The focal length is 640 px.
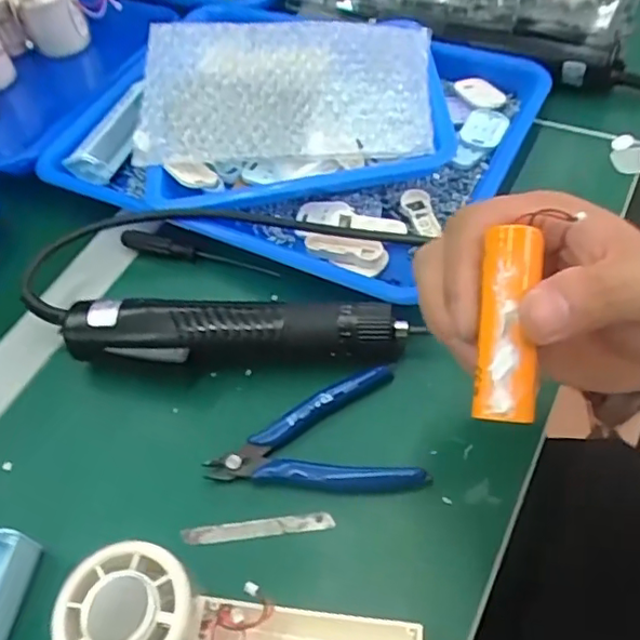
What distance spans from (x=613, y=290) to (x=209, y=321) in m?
0.225

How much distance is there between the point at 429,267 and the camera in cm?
25.9

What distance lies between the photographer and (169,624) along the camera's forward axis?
0.264m

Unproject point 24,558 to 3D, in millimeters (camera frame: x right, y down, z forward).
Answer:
(-155, 125, 336)

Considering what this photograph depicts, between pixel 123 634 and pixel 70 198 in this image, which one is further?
pixel 70 198

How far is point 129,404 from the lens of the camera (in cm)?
39.1

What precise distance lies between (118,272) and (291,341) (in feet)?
0.577

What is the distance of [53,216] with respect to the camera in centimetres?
48.0

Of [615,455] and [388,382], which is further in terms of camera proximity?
[615,455]

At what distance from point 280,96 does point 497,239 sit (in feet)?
0.951

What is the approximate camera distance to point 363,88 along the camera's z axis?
466 millimetres

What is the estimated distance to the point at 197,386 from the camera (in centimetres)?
39.4

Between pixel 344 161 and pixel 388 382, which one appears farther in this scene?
pixel 344 161

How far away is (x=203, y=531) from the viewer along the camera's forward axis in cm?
34.1

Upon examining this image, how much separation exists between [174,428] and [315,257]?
0.452ft

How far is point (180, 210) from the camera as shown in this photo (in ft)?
1.430

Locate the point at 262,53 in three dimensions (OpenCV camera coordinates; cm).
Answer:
(-4.4, -20.3, 48.8)

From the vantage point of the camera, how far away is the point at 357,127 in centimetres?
45.4

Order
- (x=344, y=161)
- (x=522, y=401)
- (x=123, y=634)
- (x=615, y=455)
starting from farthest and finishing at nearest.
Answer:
(x=615, y=455) > (x=344, y=161) > (x=123, y=634) > (x=522, y=401)

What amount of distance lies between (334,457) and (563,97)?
0.330 m

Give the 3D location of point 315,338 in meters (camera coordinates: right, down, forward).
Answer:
(-0.003, 0.011, 0.370)

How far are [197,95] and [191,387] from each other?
0.725 feet

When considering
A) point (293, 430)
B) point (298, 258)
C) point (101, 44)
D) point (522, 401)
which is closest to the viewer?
point (522, 401)
